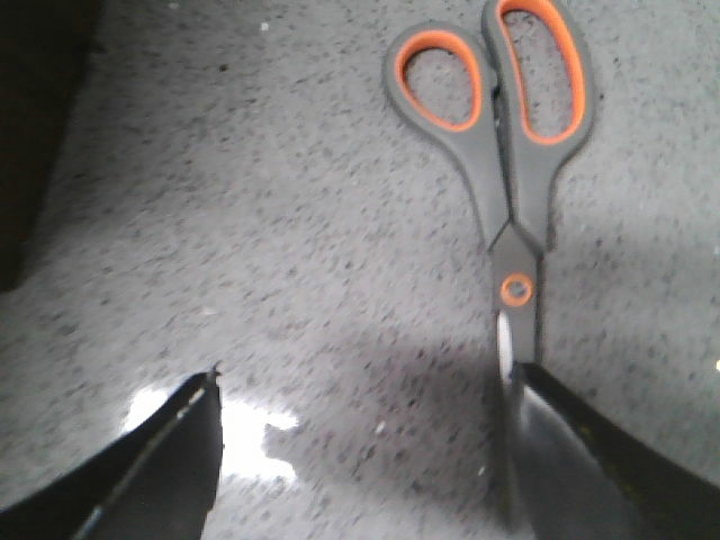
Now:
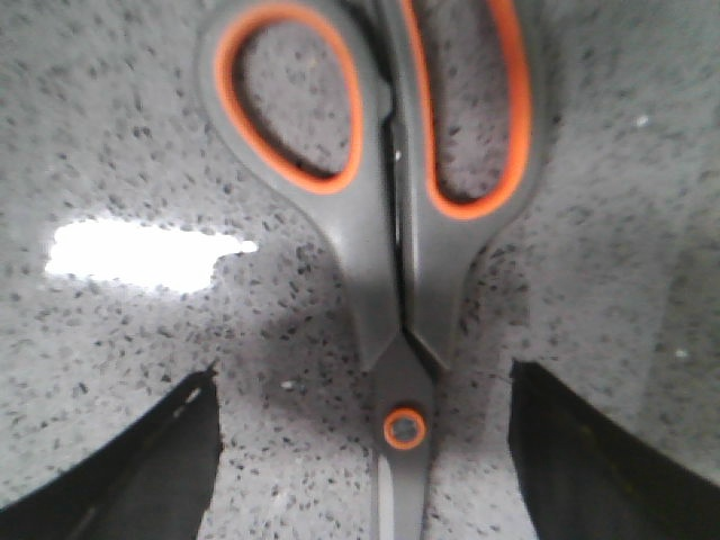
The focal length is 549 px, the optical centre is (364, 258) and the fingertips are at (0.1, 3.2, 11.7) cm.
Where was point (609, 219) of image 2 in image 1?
[646, 157]
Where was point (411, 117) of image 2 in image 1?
[510, 87]
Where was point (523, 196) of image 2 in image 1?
[586, 127]
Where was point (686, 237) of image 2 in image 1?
[703, 167]
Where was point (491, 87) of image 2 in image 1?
[557, 79]
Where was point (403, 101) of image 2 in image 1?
[504, 76]
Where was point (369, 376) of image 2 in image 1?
[489, 252]
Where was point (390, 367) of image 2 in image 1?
[503, 247]
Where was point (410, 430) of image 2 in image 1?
[520, 290]
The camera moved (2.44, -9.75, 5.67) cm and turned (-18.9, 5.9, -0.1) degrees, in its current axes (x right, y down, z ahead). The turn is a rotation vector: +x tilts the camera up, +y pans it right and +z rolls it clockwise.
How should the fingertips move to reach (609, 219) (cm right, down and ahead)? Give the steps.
In image 1: (646, 157)
Lens distortion: small
Without the rotation = (646, 157) rotated by (18.9, -5.9, 0.1) degrees = (607, -39)
Disparity in y = -39 - 219 = -258 px
Pixels from centre = -39 - 258 = -297 px
Depth = (focal length * move down - pixels from centre * move ahead) / disparity = (549 * (-9.75) - (-297) * 5.67) / (-258) = (-5352.75 - (-1683.99)) / (-258) = -3668.76 / (-258) = 14.2 cm
Right of the camera = (x - centre x) * depth / focal length = (609 - 364) * 14.2 / 549 = 6.3 cm
Down from the camera = (y - centre y) * depth / focal length = (219 - 258) * 14.2 / 549 = -1.0 cm
From the fingertips = (right, down, depth) - fingertips = (6.3, -1.0, 14.2) - (0.1, 3.2, 11.7) = (6.2, -4.2, 2.5) cm
Would the fingertips close on that exact spot? no
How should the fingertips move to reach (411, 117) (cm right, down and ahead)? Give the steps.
In image 1: (510, 87)
Lens distortion: small
Without the rotation = (510, 87) rotated by (18.9, -5.9, 0.1) degrees = (471, -136)
Disparity in y = -136 - 117 = -253 px
Pixels from centre = -136 - 258 = -394 px
Depth = (focal length * move down - pixels from centre * move ahead) / disparity = (549 * (-9.75) - (-394) * 5.67) / (-253) = (-5352.75 - (-2233.98)) / (-253) = -3118.77 / (-253) = 12.3 cm
Right of the camera = (x - centre x) * depth / focal length = (411 - 364) * 12.3 / 549 = 1.1 cm
Down from the camera = (y - centre y) * depth / focal length = (117 - 258) * 12.3 / 549 = -3.2 cm
From the fingertips = (right, down, depth) - fingertips = (1.1, -3.2, 12.3) - (0.1, 3.2, 11.7) = (1.0, -6.4, 0.6) cm
Would the fingertips close on that exact spot? no
